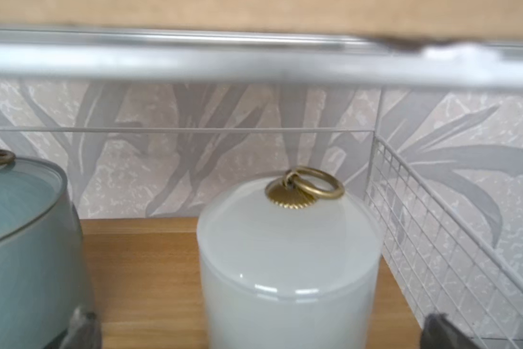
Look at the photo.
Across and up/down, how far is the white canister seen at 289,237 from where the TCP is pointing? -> Right by 1.0 centimetres, up by 0.9 centimetres.
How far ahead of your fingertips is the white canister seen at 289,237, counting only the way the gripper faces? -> About 2.7 centimetres.
